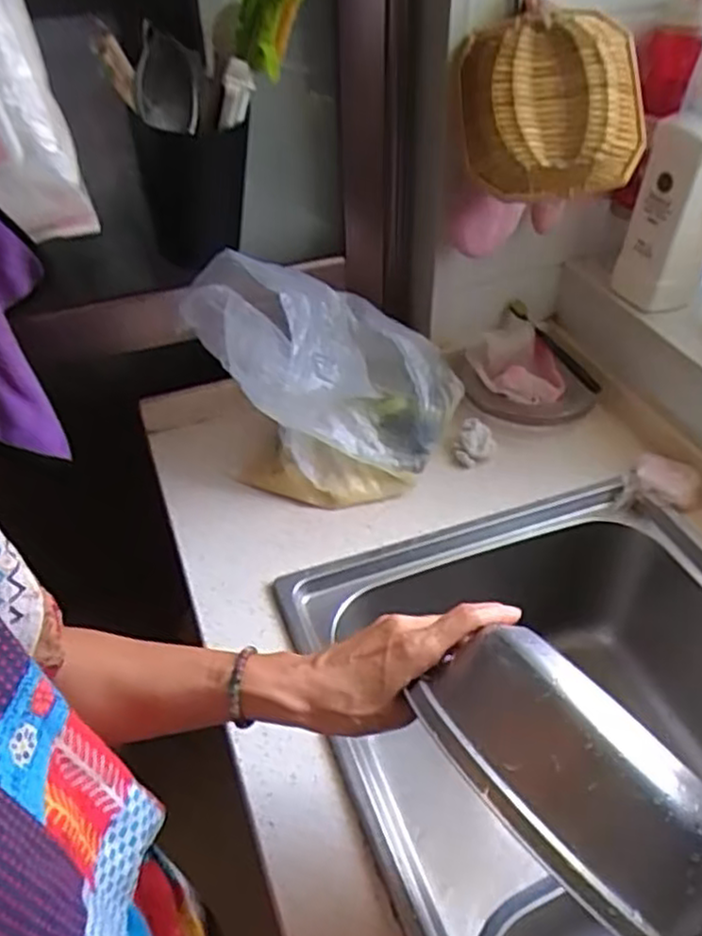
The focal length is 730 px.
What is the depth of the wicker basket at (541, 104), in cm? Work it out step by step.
Edges: (555, 7), (555, 197)
True size ~ 19.0 cm
Size in the image = 197 - 7 = 190 px
Depth = focal length * true size / size in the image = 730 * 19.0 / 190 = 73.0 cm
